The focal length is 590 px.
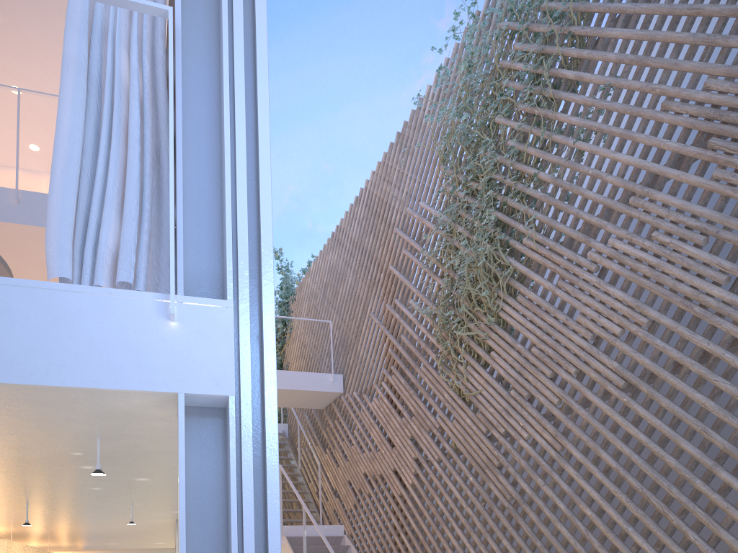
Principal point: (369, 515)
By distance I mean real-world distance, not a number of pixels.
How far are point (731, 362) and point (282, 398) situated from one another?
12.8ft

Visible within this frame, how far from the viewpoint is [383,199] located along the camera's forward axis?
4574 millimetres

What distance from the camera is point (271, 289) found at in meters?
1.02

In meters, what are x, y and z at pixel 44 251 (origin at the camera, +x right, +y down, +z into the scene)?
(-1.57, -1.27, 2.86)

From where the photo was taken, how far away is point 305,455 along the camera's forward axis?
6029 mm

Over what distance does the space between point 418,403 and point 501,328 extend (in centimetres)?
90

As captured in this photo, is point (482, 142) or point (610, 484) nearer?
point (610, 484)

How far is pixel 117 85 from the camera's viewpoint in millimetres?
1081

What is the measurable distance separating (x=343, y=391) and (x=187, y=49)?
13.7ft

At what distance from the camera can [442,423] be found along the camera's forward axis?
3.62 meters

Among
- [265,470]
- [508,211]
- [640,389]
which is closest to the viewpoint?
[265,470]

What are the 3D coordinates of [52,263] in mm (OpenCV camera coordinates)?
(-535, -426, 1003)

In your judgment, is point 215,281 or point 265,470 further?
point 215,281

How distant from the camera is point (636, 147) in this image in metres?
2.41

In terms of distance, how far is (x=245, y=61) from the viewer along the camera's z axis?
1.08m

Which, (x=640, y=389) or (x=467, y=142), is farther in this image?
(x=467, y=142)

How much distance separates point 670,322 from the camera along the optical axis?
2177 millimetres

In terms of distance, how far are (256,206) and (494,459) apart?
7.48 ft

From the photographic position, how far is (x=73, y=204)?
1.03 metres

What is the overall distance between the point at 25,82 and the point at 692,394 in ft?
12.5

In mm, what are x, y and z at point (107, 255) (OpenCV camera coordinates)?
(-461, -457, 1044)

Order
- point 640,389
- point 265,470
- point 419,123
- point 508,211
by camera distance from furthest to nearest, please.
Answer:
point 419,123
point 508,211
point 640,389
point 265,470

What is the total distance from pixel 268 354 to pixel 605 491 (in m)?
3.85
